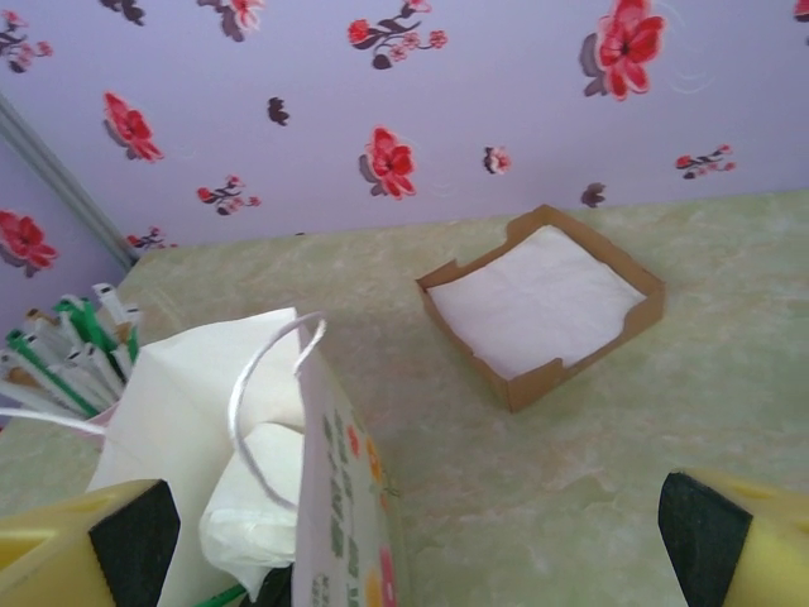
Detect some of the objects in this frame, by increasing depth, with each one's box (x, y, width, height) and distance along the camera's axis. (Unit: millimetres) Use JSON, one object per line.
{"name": "white napkin", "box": [200, 424, 103, 177], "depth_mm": 323}
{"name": "white paper gift bag", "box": [88, 309, 215, 298], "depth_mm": 337}
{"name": "brown cardboard tray", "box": [416, 205, 249, 207], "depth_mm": 499}
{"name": "white napkin", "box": [429, 225, 216, 154], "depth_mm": 587}

